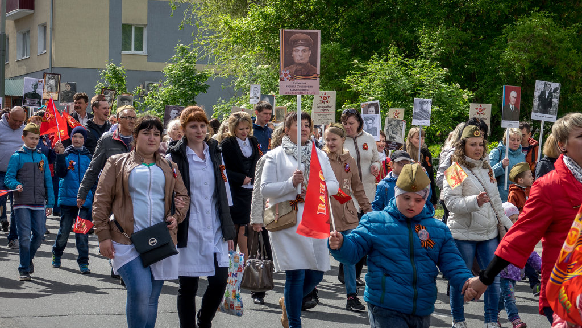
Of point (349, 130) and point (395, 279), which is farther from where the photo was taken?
point (349, 130)

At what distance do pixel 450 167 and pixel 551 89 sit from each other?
7216 millimetres

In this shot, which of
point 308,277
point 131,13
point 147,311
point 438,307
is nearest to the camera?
point 147,311

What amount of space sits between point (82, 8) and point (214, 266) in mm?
34710

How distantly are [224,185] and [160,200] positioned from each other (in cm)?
74

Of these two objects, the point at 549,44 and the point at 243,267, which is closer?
the point at 243,267

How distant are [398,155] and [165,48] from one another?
1335 inches

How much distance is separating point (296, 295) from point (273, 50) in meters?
24.6

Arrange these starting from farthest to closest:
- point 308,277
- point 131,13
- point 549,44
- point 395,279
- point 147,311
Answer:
1. point 131,13
2. point 549,44
3. point 308,277
4. point 147,311
5. point 395,279

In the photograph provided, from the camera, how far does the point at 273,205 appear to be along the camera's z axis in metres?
7.13

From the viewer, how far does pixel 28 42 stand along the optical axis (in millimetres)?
42081

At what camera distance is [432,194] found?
12490 mm

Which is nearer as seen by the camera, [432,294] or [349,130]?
[432,294]

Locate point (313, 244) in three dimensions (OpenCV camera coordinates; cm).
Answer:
(20, 70, 693)

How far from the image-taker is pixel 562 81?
2715cm

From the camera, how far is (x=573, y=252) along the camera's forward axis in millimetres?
3617

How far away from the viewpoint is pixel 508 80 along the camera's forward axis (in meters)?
27.0

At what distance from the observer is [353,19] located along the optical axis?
28.7 meters

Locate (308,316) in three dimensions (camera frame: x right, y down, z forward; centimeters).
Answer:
(19, 159, 821)

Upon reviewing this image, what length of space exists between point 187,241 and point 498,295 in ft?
9.82

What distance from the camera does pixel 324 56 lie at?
90.3 ft

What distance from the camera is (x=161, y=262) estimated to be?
592 cm

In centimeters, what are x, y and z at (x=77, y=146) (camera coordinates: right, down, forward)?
(-291, -24, 1074)
